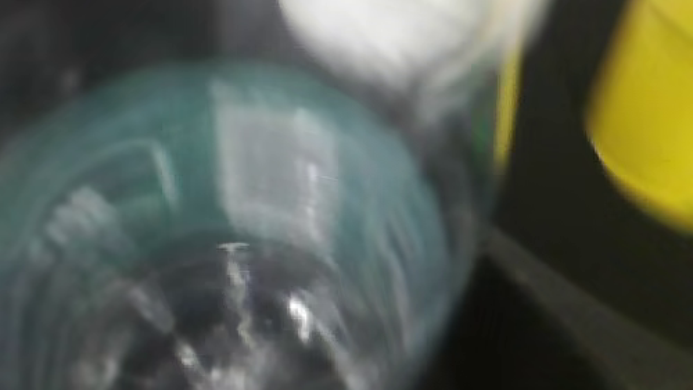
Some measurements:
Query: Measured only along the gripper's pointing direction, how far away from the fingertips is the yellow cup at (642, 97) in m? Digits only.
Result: 0.036
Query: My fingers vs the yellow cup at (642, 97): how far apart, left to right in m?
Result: 0.087 right
